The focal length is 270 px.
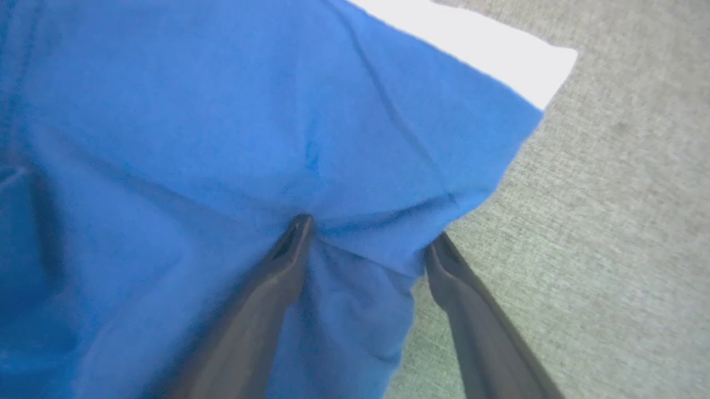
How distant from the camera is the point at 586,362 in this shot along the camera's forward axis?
0.304 feet

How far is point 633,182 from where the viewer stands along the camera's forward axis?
0.094m

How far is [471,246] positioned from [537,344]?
4.1 cm

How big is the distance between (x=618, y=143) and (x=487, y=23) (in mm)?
63

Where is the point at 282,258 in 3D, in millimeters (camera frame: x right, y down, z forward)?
(-22, 18, 82)

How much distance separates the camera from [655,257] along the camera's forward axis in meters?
0.093

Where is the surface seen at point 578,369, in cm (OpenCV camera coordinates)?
(7.8, 6.0, 9.3)

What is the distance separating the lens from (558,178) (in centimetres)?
9.4

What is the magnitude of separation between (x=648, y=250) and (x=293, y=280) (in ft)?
0.402

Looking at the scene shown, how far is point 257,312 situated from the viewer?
0.220 ft

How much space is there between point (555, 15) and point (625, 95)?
0.126ft

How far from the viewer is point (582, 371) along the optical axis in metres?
0.093

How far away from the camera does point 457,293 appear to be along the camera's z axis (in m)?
0.075

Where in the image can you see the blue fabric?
(221,138)

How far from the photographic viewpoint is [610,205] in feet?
0.308
